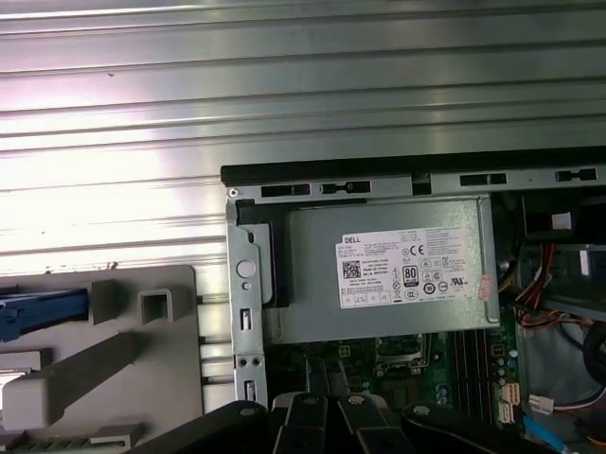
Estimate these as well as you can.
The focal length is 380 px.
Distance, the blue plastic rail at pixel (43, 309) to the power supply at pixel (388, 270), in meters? 0.246 meters.
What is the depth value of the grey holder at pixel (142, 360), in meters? 0.361 meters.
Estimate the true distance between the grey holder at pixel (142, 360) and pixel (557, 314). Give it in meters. 0.390 meters.
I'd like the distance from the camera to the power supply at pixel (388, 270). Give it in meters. 0.217 meters.
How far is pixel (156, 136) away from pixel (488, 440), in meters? 0.375 meters.
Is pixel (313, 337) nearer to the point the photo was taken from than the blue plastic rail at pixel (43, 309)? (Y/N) Y.
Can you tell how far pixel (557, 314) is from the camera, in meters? 0.335 meters.
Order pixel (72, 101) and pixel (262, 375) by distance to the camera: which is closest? Pixel (262, 375).
